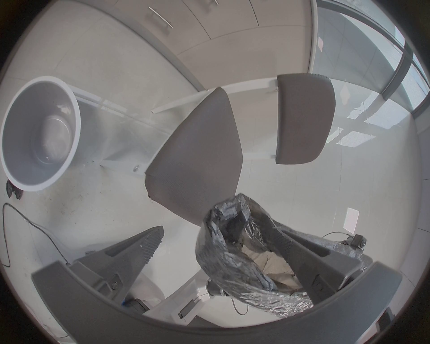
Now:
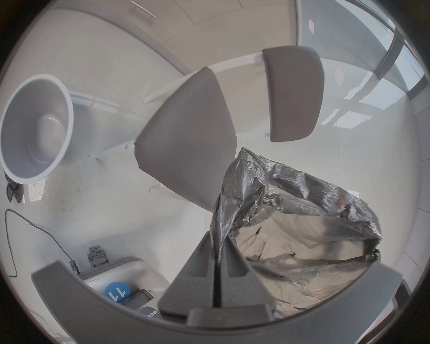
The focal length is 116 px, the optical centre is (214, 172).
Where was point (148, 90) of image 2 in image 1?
[159, 100]
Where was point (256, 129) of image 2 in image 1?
[262, 147]
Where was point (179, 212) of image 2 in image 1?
[177, 223]
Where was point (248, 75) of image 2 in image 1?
[258, 93]
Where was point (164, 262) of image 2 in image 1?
[158, 271]
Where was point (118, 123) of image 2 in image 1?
[126, 132]
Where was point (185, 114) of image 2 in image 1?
[197, 141]
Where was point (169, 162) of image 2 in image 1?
[177, 192]
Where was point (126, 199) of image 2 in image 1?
[127, 208]
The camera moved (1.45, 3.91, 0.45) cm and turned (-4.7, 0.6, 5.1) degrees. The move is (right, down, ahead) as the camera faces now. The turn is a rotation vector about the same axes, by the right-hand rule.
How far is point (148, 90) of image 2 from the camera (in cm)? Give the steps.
Match in image 1: (159, 100)
Lens distortion: too large to triangulate
Depth ≈ 51.3 cm
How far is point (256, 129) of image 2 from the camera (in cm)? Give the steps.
Match in image 1: (262, 147)
Lens distortion: small
Corrected for the turn = (262, 147) rotated by (4.7, -0.6, -5.1) degrees = (259, 133)
Parallax in y = 133 − 129 = 4 px, too small to triangulate
Depth ≈ 95.4 cm
